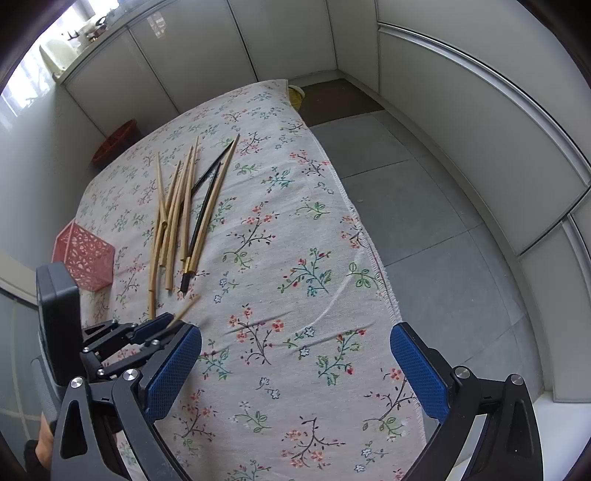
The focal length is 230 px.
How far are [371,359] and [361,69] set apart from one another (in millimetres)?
1013

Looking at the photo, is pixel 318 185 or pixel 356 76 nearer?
pixel 318 185

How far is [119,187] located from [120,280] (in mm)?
240

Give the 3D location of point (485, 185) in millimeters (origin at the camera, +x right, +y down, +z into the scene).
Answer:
(475, -187, 403)

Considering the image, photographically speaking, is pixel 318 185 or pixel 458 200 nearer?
pixel 318 185

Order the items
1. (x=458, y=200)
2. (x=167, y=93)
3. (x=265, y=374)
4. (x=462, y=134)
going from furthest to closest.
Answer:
(x=167, y=93) → (x=458, y=200) → (x=462, y=134) → (x=265, y=374)

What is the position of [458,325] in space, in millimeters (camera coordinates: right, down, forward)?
(384, 155, 427)

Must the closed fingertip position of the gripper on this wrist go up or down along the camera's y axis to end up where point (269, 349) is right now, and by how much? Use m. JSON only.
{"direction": "down", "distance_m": 0.042}

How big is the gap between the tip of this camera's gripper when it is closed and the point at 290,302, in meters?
0.075

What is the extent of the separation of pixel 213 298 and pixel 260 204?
119mm

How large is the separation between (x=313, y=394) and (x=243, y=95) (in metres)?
0.530

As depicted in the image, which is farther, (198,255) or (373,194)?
(373,194)

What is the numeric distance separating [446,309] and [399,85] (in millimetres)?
694

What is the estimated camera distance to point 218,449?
15.7 centimetres

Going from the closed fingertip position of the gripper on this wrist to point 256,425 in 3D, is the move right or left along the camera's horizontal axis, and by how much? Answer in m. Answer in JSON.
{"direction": "left", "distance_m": 0.037}

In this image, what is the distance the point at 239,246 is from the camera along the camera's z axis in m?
0.240

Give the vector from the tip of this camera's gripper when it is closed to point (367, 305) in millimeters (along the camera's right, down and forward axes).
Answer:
(60, 2, 58)

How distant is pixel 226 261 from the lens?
23.6 centimetres

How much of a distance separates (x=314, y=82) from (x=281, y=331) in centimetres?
119.6

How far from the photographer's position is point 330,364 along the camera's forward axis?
17.4 cm

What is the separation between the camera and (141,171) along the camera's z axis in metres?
0.361

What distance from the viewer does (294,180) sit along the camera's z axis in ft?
0.845

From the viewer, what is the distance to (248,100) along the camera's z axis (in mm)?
370

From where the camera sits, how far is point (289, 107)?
36.3 cm

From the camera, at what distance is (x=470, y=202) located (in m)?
0.527

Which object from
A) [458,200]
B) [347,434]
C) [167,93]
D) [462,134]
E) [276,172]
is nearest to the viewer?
[347,434]

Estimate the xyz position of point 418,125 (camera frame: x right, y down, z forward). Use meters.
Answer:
(0.398, -0.440, 0.575)
